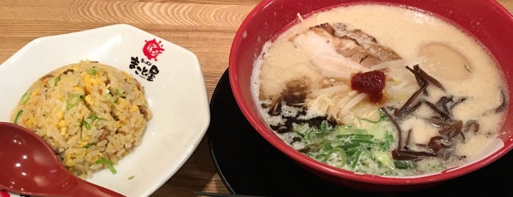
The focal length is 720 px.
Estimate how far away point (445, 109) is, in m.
0.467
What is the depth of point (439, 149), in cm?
44.6
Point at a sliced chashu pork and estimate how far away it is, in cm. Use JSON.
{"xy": [341, 49], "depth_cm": 51.1}
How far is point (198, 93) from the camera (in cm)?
52.4
